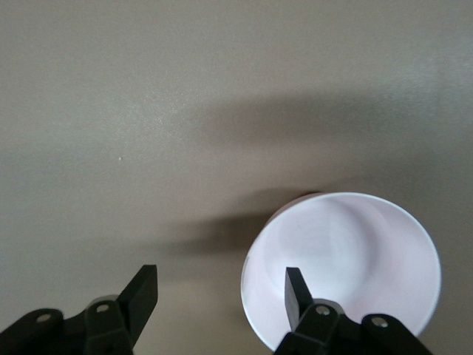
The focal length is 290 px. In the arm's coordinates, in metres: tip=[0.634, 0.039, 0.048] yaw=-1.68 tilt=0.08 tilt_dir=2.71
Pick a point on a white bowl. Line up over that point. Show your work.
White bowl: at (365, 257)
Spot straight below the gripper: (226, 254)
Offset right in the picture ≈ 0.101 m
Offset up in the picture ≈ -0.001 m
Picture right, in the arm's axes = (cos(yaw), sin(yaw)) = (cos(-1.68), sin(-1.68)) = (-0.109, -0.994)
Picture up, in the arm's axes = (-sin(yaw), cos(yaw)) = (0.994, -0.109)
Move = offset right × picture right + offset up × picture up = 0.101 × (-0.109, -0.994) + (-0.001) × (0.994, -0.109) = (-0.012, -0.100) m
New position = tip + move = (0.634, 0.039) + (-0.012, -0.100) = (0.622, -0.061) m
Distance to move = √((-0.012)² + (-0.100)²) = 0.101 m
Lined up to begin with (within 0.02 m)? 0.101 ≥ 0.02, so no
